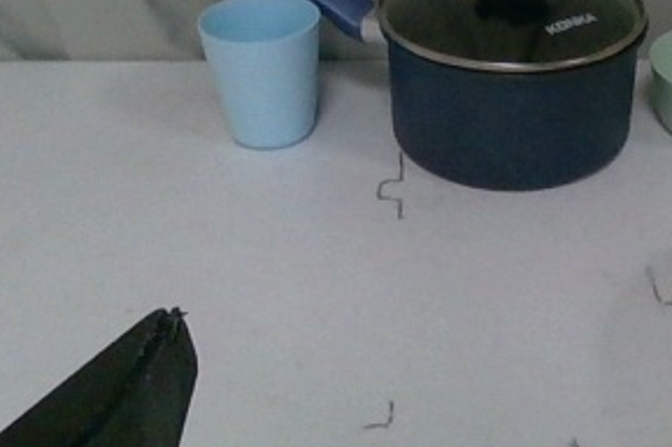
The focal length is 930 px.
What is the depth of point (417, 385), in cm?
43.4
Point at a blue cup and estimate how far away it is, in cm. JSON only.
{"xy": [259, 38], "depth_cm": 61.2}
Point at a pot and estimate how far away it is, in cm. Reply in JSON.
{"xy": [454, 26], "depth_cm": 55.3}
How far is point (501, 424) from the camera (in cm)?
41.4
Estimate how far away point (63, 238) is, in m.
0.530
